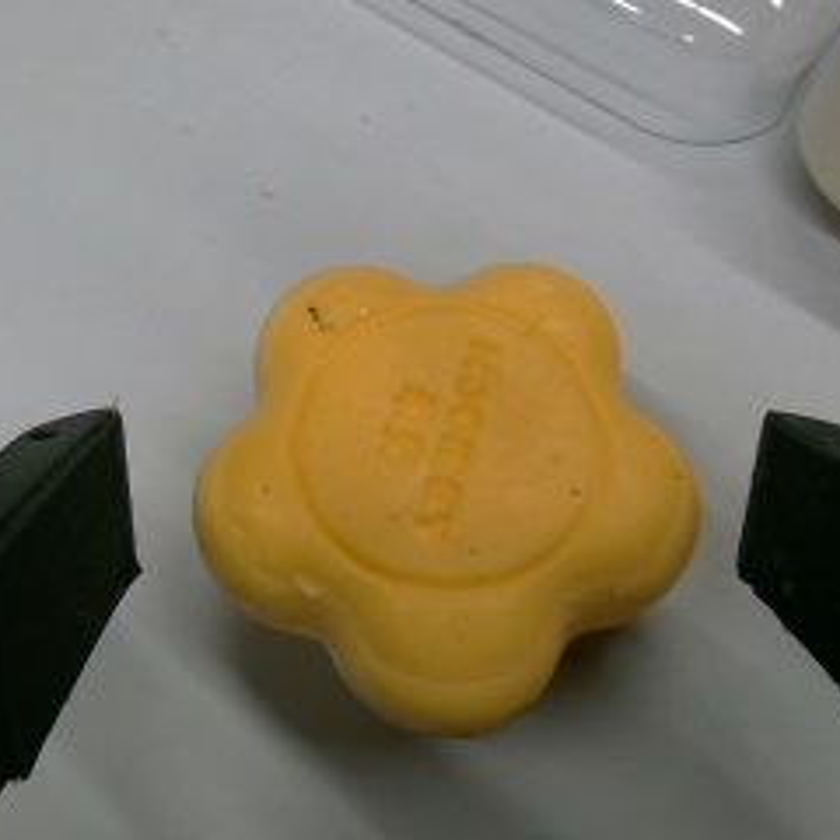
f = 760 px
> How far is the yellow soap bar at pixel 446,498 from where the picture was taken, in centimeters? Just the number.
9.1
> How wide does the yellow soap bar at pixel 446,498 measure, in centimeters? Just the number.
6.0
